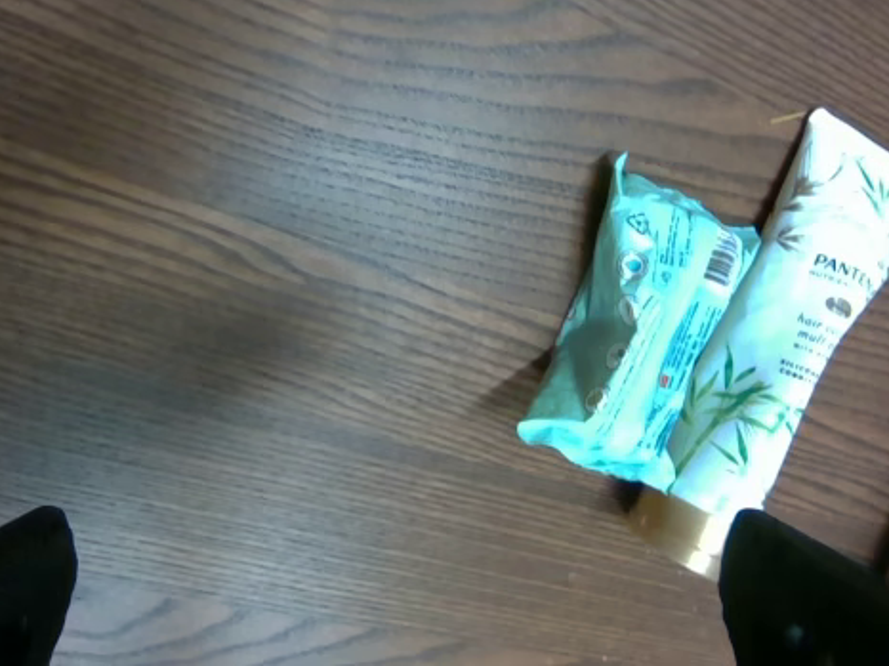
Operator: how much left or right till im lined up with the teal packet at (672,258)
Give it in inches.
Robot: Probably 4.5 inches to the right.
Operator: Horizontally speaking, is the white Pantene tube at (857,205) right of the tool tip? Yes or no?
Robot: Yes.
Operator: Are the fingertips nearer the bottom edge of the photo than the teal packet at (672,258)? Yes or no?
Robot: Yes.
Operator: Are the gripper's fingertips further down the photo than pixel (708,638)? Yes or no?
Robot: No.
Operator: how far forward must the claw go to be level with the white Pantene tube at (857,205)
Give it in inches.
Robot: Looks like 7.9 inches.
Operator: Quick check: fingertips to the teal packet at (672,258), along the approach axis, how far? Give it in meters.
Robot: 0.162 meters more.
